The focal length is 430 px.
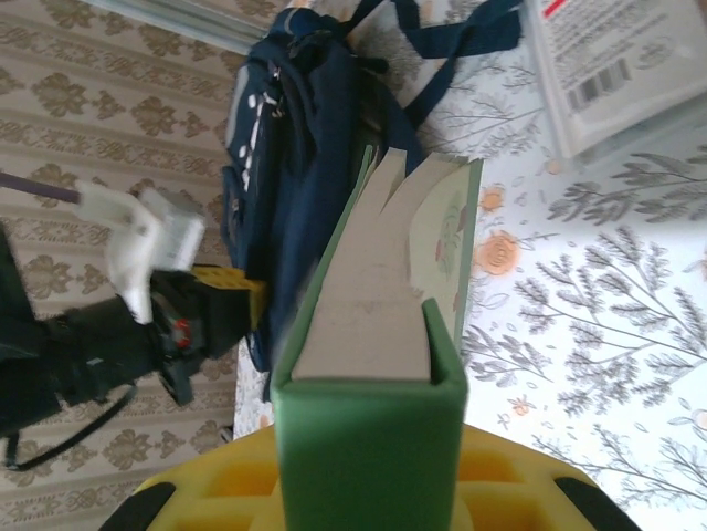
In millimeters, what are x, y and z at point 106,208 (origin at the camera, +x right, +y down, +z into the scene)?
(-145, -33, 248)

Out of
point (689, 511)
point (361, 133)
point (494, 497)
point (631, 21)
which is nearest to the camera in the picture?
point (494, 497)

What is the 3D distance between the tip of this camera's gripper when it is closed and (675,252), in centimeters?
18.7

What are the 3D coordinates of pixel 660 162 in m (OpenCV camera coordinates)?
(0.147, -0.050, 0.207)

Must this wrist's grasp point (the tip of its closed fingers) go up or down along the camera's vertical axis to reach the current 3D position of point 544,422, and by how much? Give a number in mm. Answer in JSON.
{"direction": "down", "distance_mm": 56}

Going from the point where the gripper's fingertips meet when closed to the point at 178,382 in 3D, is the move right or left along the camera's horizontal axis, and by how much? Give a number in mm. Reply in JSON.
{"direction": "left", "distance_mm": 116}

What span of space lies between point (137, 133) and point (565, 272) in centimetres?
71.5

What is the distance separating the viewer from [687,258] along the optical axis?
0.195 m

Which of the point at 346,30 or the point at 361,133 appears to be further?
the point at 346,30

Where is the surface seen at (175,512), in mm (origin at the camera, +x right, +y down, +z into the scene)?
(-24, 32, 56)

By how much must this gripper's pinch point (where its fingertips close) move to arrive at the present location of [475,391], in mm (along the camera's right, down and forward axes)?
(80, 51, 202)

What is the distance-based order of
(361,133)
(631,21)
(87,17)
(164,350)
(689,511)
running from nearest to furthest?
(689,511) < (631,21) < (164,350) < (361,133) < (87,17)

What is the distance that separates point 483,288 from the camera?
0.970 ft

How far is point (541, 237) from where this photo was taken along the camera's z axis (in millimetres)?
260

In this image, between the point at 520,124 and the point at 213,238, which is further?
the point at 213,238

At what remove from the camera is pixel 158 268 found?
0.258m

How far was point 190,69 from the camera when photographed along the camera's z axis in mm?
760

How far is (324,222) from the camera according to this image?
334 millimetres

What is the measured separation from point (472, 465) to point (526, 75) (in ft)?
0.894

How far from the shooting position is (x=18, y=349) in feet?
0.686

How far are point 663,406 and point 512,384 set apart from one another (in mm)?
85

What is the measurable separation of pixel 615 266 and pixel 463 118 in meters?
0.158

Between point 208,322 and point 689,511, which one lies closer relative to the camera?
point 689,511

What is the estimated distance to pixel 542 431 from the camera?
0.822 ft

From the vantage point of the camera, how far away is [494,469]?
0.230ft

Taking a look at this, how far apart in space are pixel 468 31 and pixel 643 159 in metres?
0.165

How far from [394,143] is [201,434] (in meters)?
0.670
